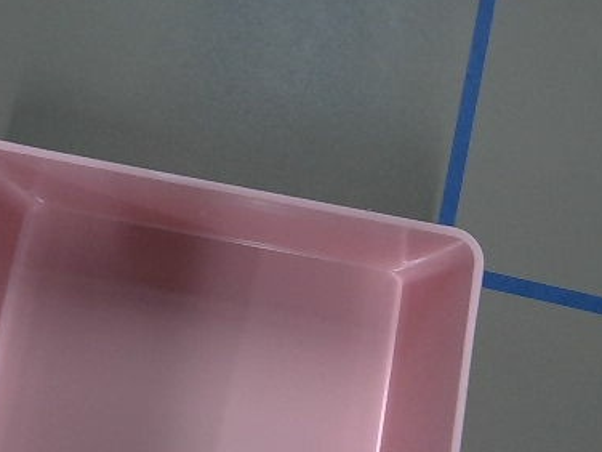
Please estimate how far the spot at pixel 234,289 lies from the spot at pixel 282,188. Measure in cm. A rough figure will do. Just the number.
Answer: 7
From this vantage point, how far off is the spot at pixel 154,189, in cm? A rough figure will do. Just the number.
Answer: 35
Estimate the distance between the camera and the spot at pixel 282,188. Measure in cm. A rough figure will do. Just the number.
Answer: 44
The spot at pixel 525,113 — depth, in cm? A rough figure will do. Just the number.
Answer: 46
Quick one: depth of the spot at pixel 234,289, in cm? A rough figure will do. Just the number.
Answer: 42
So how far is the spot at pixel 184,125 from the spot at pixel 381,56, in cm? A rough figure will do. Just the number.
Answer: 13
